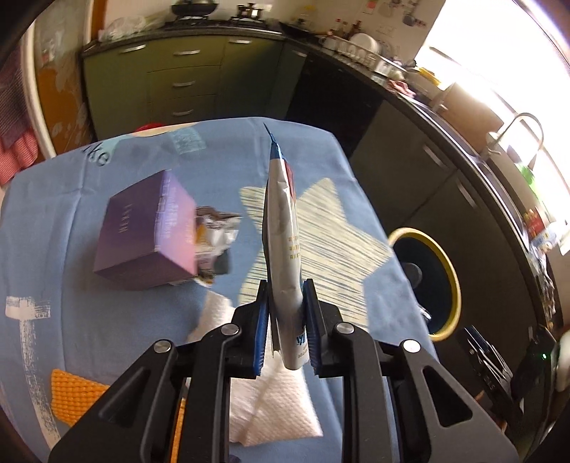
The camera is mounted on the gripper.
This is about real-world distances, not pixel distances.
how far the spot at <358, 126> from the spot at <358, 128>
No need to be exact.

0.01 m.

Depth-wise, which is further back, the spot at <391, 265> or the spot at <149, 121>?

The spot at <149, 121>.

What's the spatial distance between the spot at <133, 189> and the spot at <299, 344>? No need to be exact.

0.18 m.

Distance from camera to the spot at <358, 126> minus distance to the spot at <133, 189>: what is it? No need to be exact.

0.70 m.

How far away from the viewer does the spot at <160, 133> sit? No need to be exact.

0.26 m.

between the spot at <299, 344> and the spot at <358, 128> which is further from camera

The spot at <358, 128>.

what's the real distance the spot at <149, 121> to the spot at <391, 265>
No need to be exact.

1.53 m.

